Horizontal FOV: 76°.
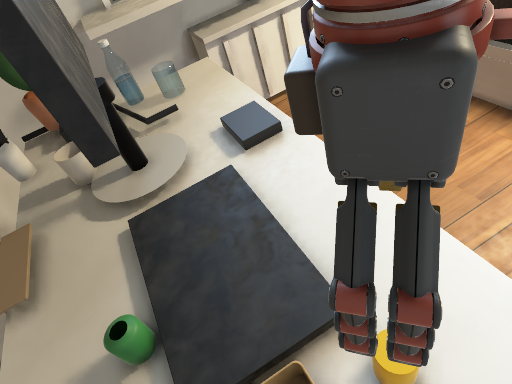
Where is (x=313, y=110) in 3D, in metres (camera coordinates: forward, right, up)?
(0.161, 0.028, 0.040)

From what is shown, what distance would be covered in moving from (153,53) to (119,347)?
203.3 cm

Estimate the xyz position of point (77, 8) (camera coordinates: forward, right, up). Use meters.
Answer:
(1.810, -0.980, 1.007)

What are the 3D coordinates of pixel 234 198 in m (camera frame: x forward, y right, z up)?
(0.677, -0.044, -0.013)

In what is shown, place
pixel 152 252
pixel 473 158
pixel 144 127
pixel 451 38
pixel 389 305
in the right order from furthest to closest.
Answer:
pixel 473 158, pixel 144 127, pixel 152 252, pixel 389 305, pixel 451 38

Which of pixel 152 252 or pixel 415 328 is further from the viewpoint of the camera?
pixel 152 252

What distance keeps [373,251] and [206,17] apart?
232.6 centimetres

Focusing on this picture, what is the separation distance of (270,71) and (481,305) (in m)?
2.055

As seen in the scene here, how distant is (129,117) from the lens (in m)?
1.118

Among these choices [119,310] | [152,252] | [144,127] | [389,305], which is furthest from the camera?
[144,127]

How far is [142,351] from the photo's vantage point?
1.611 feet

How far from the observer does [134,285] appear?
2.020 feet

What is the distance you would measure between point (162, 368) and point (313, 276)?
26.6cm

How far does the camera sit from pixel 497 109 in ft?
5.747

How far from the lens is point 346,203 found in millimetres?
153

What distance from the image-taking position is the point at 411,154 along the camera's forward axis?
0.127 meters

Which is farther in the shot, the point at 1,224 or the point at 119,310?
the point at 1,224

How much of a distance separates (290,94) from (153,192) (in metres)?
0.693

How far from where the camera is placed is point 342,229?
155mm

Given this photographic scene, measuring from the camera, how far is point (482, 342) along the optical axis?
0.413 meters

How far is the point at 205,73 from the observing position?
121.0 centimetres

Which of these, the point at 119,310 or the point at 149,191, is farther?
the point at 149,191

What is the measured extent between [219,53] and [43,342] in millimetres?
1822
